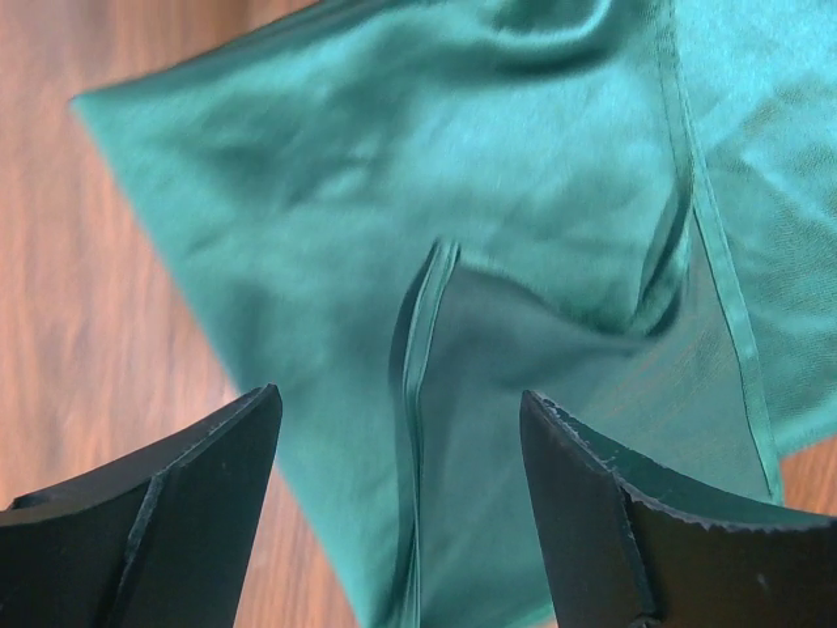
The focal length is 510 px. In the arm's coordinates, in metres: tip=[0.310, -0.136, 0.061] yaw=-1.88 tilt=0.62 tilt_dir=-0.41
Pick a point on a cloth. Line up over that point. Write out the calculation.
Cloth: at (420, 212)
Where the gripper would land: (395, 355)
Gap right in the image ~ 0.009 m
Gap up in the image ~ 0.053 m
Image right, in the arm's axes = (cos(yaw), sin(yaw)) = (cos(-1.88), sin(-1.88)) = (-0.304, -0.953)
Image up, in the arm's axes = (-sin(yaw), cos(yaw)) = (0.953, -0.304)
Move = gap right * image right + gap up * image up = 0.009 * (-0.304, -0.953) + 0.053 * (0.953, -0.304) = (0.048, -0.025) m
New position = tip + move = (0.310, -0.136) + (0.048, -0.025) = (0.358, -0.161) m
Length of the move = sqrt(0.048**2 + (-0.025)**2) = 0.054 m
Lined up to begin with (within 0.02 m)? 0.054 >= 0.02, so no
